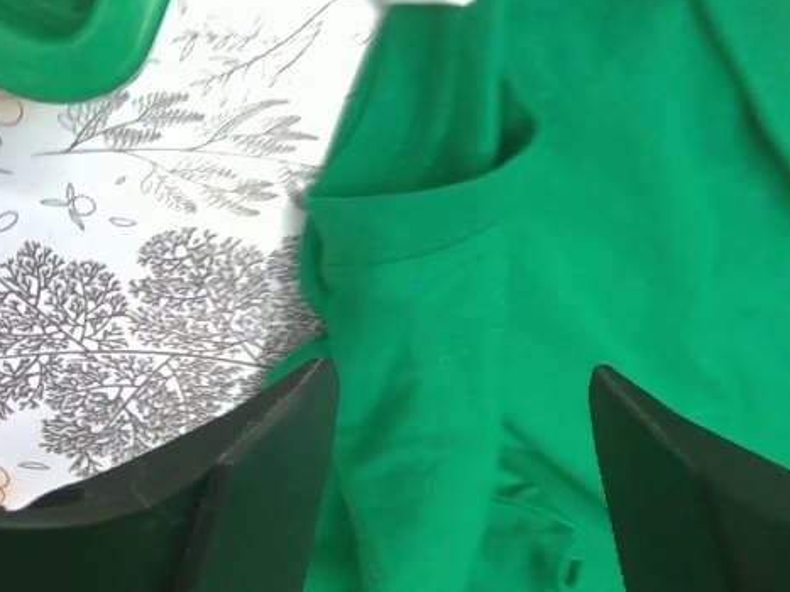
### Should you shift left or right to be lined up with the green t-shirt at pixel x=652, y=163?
right

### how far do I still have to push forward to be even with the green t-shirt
roughly 0.113 metres

